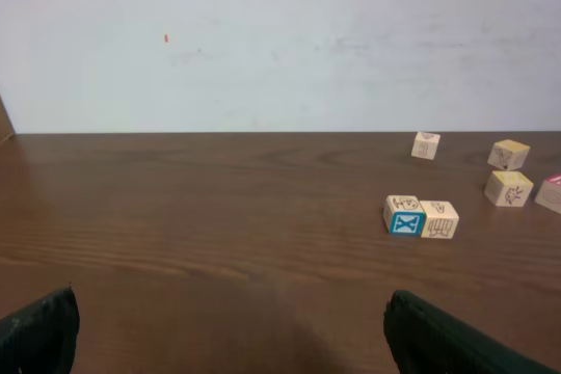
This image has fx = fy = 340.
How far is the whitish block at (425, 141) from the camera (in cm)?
47.6
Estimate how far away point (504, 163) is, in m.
0.449
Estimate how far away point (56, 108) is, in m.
0.644
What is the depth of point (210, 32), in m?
0.535
